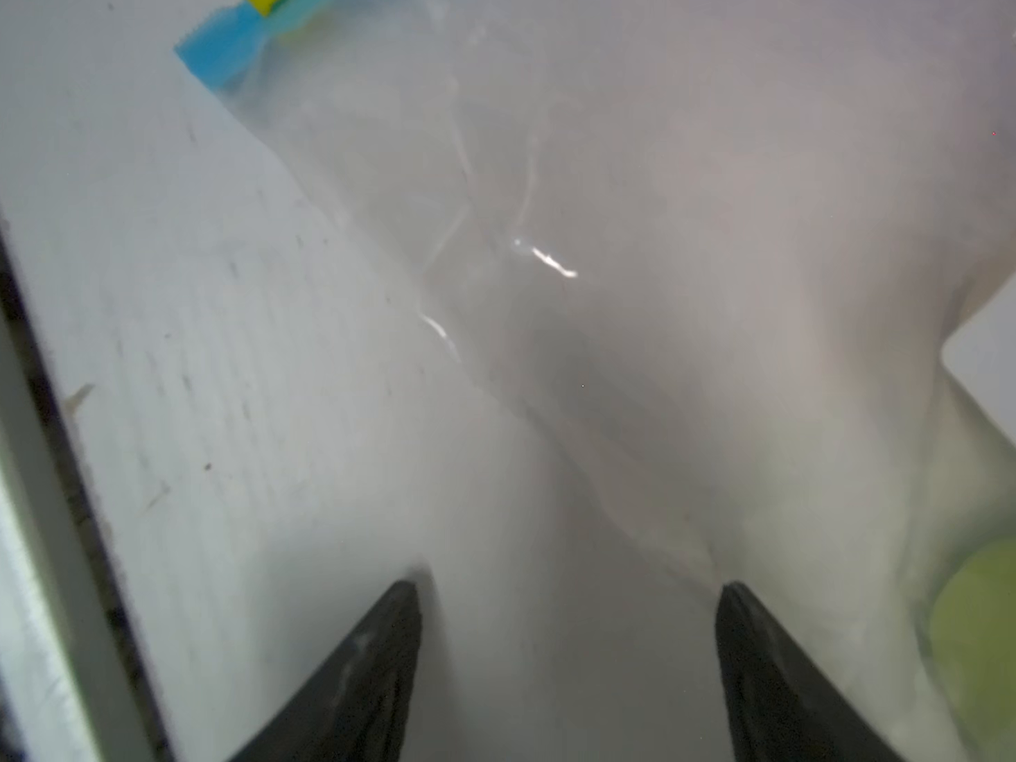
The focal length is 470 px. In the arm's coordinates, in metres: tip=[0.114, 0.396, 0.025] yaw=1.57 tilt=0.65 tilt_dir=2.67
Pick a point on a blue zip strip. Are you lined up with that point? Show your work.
Blue zip strip: at (229, 38)
Where the gripper would land if lowered vertically: (542, 585)
Offset right in the image ~ -0.068 m
Offset up in the image ~ 0.105 m
Image right, in the arm's axes = (cos(yaw), sin(yaw)) = (cos(1.57), sin(1.57)) = (0.001, 1.000)
Image up, in the arm's axes = (-sin(yaw), cos(yaw)) = (-1.000, 0.001)
Move = offset right * image right + offset up * image up = -0.068 * (0.001, 1.000) + 0.105 * (-1.000, 0.001) = (-0.105, -0.068) m
Target = tip + move = (0.114, 0.396) + (-0.105, -0.068) = (0.009, 0.328) m
Length of the move = sqrt((-0.105)**2 + (-0.068)**2) = 0.125 m
Lined up (within 0.02 m)? 0.125 >= 0.02, so no
